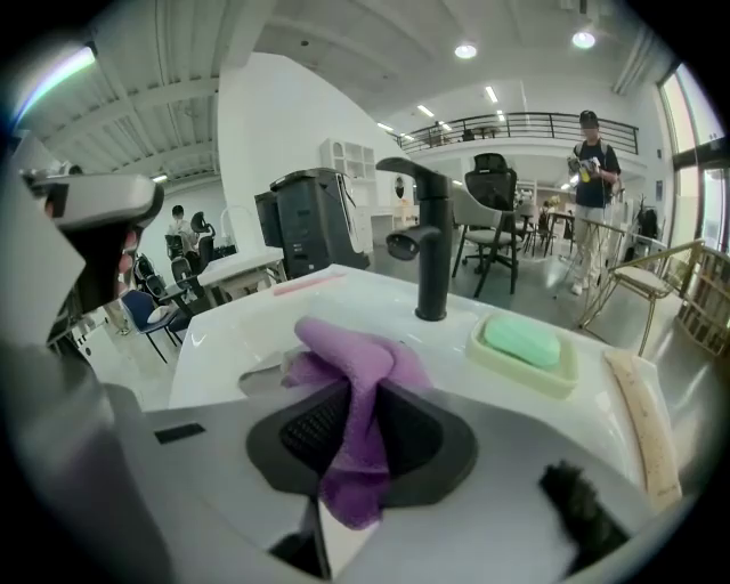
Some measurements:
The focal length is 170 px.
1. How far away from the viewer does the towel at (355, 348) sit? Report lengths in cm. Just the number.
10.9
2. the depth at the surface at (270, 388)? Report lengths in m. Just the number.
0.218
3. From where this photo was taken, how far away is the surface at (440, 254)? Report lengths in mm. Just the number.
185
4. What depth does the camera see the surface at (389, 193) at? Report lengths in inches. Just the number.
125.1
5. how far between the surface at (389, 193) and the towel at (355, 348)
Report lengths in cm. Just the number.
373.8
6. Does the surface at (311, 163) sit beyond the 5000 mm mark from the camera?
nope
